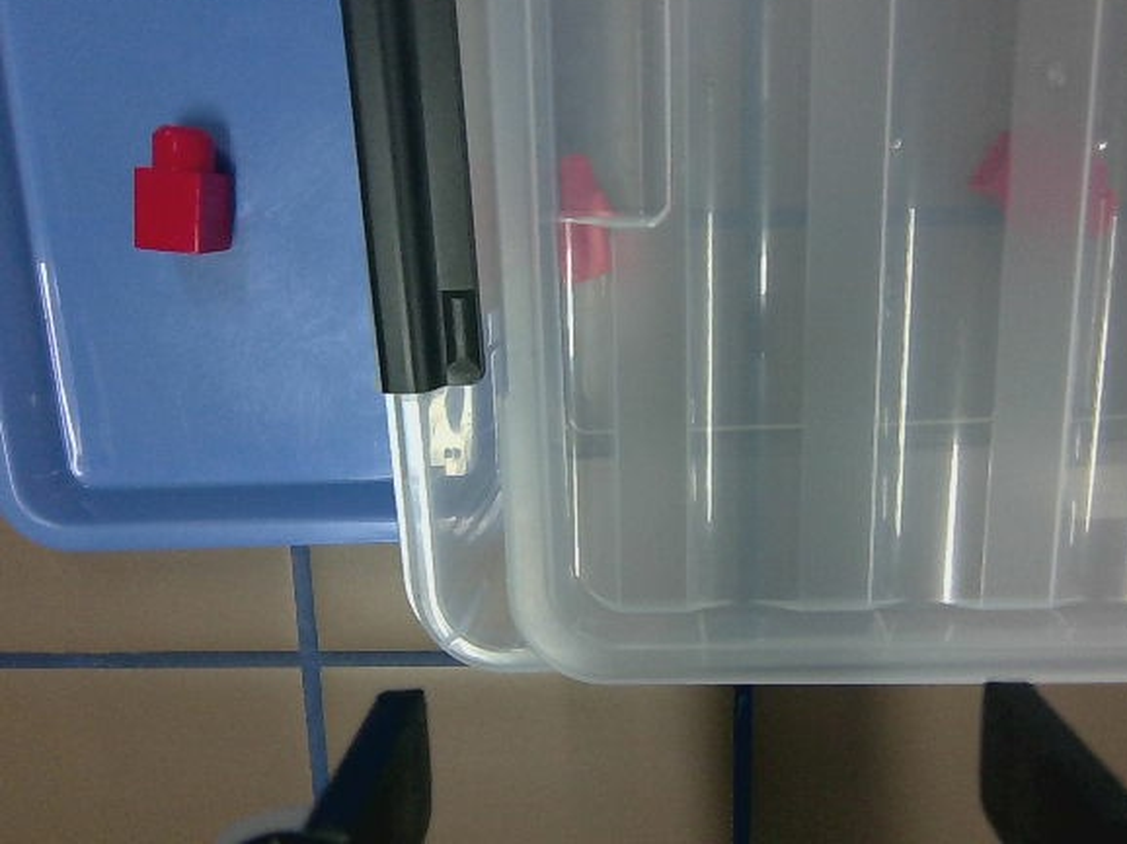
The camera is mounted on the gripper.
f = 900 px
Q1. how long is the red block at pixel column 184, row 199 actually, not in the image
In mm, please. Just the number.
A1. 59

